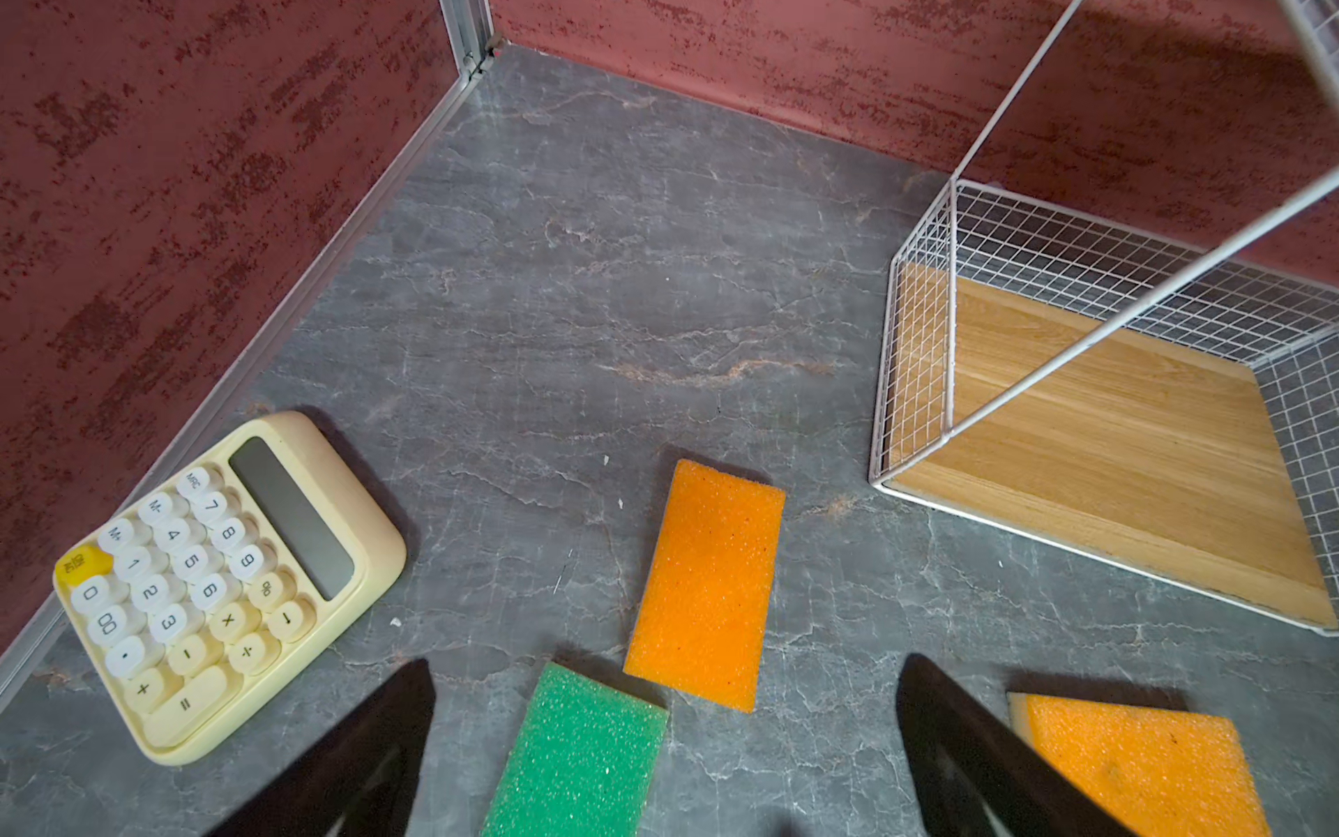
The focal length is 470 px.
| the orange sponge at pixel 694,649 physical width | 6.8 centimeters |
| direct distance the cream calculator at pixel 216,585–the green sponge at pixel 574,786 | 20.1 centimeters |
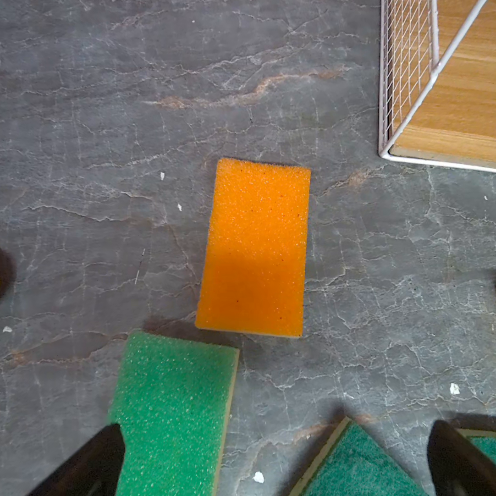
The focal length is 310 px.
| direct distance the orange sponge at pixel 256,251–the green sponge at pixel 170,408 | 10.5 centimeters |
